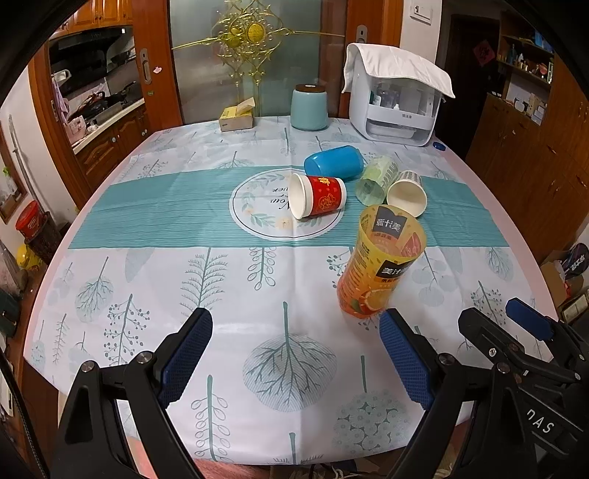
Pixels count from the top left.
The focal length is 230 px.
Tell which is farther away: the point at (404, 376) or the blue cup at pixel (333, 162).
The blue cup at pixel (333, 162)

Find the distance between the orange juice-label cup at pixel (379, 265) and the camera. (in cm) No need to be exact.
18 cm

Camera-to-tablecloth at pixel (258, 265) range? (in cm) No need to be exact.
30 cm

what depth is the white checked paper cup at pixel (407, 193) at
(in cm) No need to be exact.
35 cm

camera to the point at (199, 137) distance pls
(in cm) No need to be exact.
58 cm

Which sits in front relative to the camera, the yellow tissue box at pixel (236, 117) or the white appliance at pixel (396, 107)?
The white appliance

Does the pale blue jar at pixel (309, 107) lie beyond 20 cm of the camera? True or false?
True

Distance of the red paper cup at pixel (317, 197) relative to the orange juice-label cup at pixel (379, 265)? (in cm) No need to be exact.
17 cm

